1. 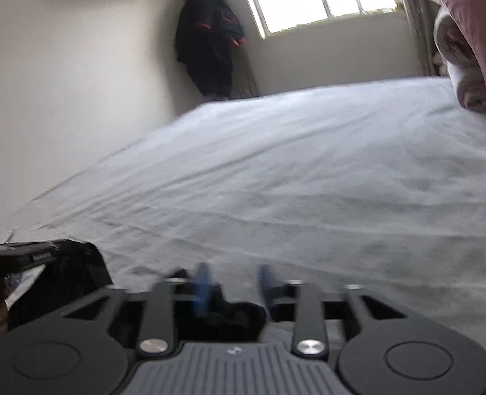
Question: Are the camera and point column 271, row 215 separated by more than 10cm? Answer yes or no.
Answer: Yes.

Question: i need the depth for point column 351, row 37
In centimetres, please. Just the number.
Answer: 178.8

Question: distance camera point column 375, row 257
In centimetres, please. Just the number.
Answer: 20.5

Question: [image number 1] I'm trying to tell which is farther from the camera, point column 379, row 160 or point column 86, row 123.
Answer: point column 86, row 123

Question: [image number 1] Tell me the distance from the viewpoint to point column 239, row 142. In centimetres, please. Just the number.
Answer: 67.2

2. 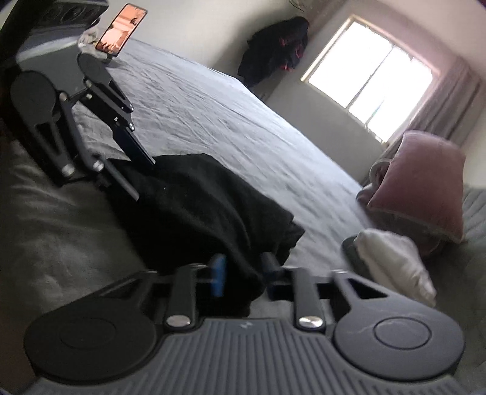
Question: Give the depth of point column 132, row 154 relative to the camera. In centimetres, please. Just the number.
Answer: 20.6

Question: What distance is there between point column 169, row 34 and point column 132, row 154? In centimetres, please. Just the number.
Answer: 212.4

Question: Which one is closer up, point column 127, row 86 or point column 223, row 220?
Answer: point column 223, row 220

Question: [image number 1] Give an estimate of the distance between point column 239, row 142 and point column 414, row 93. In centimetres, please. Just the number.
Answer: 62.5

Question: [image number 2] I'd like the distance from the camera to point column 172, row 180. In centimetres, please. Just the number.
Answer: 20.6

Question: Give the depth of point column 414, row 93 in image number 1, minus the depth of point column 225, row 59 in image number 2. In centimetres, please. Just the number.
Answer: -157.2

